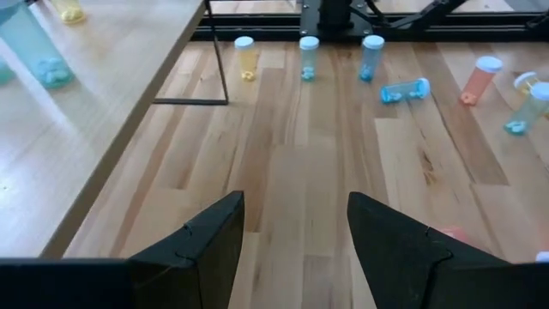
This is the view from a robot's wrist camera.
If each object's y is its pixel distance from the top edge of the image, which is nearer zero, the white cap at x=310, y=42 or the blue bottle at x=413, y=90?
the white cap

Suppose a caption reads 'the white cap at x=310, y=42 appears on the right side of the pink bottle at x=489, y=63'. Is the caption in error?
yes

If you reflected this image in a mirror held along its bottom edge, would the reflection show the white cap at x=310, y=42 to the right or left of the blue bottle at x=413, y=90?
left

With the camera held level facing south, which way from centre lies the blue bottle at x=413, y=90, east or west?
west

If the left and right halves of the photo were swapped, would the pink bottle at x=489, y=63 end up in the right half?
no

